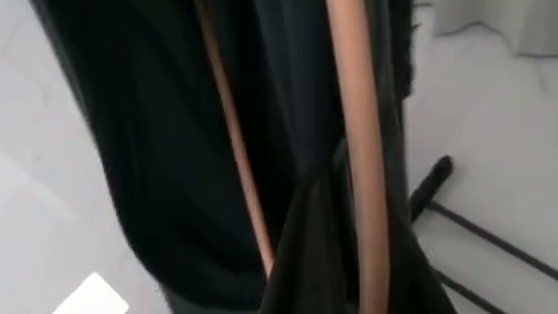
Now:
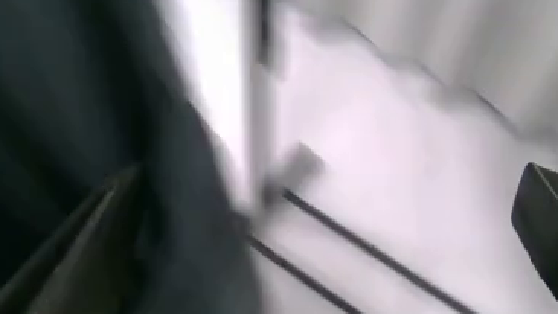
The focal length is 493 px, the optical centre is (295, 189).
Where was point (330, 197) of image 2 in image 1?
[468, 199]
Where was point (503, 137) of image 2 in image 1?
out of view
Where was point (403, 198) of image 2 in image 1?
[551, 199]
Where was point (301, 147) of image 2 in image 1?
[438, 153]
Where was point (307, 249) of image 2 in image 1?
[452, 255]
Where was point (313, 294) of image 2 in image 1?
[461, 300]
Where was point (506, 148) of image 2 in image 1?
out of view
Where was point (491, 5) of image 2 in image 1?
out of view
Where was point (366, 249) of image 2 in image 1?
[514, 253]
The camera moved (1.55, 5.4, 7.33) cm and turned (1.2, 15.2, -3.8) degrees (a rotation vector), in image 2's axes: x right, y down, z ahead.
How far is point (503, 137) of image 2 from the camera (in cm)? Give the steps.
Same point in image 1: out of view, so can't triangulate
Estimated depth ≈ 129.1 cm
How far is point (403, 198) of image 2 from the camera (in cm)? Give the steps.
Same point in image 1: (551, 199)
Lens distortion: small
Corrected for the turn = (551, 199) rotated by (-1.2, -15.2, 3.8) degrees = (401, 219)
Shift in y = 219 - 198 = 21 px
Pixels from centre = 219 - 189 = 30 px
Depth = (focal length × move down - pixels from centre × move ahead) / shift = (493 × 5.4 - 30 × 7.33) / 21 = (2662.2 - 219.9) / 21 = 2442.3 / 21 = 116.3 cm
